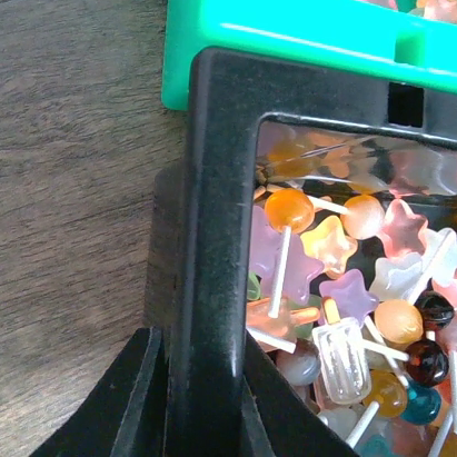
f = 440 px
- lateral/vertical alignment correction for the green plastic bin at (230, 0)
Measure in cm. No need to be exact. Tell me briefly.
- It needs 1 cm right and 7 cm up.
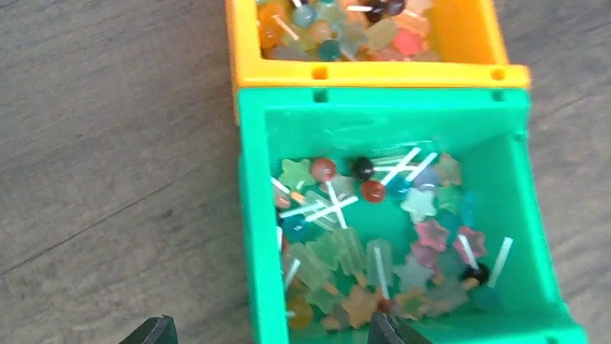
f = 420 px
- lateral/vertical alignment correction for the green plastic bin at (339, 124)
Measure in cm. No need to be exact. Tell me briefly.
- It needs 3 cm right and 1 cm up.
